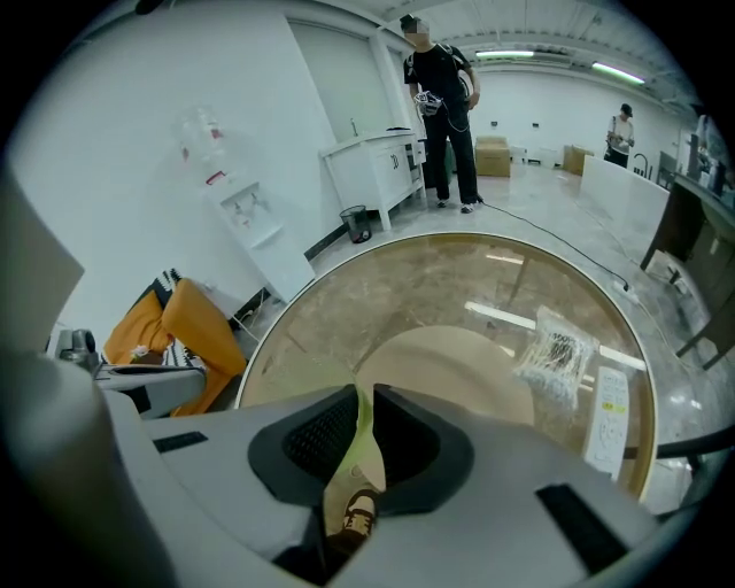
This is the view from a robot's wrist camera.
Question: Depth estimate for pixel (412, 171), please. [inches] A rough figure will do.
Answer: It's 61 in away.

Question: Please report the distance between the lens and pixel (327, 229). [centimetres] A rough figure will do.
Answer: 154 cm or so.

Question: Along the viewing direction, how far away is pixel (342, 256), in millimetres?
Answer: Roughly 1381 mm from the viewpoint.

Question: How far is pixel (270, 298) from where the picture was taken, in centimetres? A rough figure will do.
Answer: About 129 cm.

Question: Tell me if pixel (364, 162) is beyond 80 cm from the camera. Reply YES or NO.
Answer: YES

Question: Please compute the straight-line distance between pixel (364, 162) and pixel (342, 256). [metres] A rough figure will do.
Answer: I get 0.76 m.

